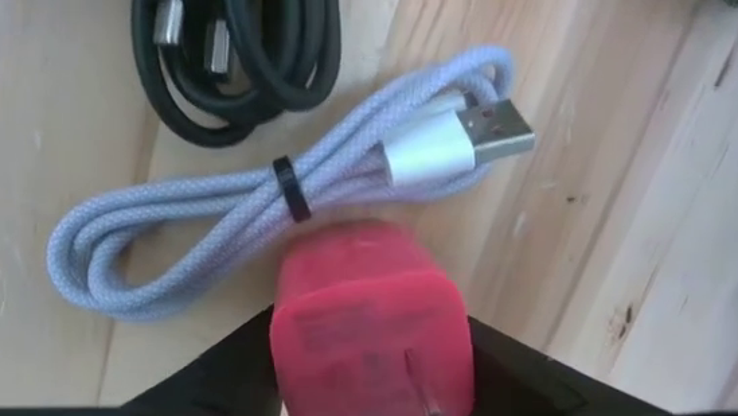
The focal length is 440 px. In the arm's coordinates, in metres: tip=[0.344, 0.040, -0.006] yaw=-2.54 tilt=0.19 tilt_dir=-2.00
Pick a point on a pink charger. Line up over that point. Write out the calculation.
Pink charger: pixel (373, 352)
Going straight down, the gripper lands at: (360, 319)
Error right in the picture ~ -0.007 m, ignoring height (the point only appears right of the landing spot because of the viewpoint)
Error up in the picture ~ 0.010 m, ignoring height (the point only appears below the landing spot because of the viewpoint)
Picture right, in the arm's axes = (cos(yaw), sin(yaw)) = (cos(-2.54), sin(-2.54)) = (-0.824, -0.566)
Picture up, in the arm's axes = (-sin(yaw), cos(yaw)) = (0.566, -0.824)
Move = error right * picture right + error up * picture up = -0.007 * (-0.824, -0.566) + 0.010 * (0.566, -0.824) = (0.011, -0.004) m
Goal = tip + move = (0.344, 0.040) + (0.011, -0.004) = (0.355, 0.036) m
Distance to move = sqrt(0.011**2 + (-0.004)**2) = 0.012 m
Already lined up (within 0.02 m)? 0.012 < 0.02, so yes
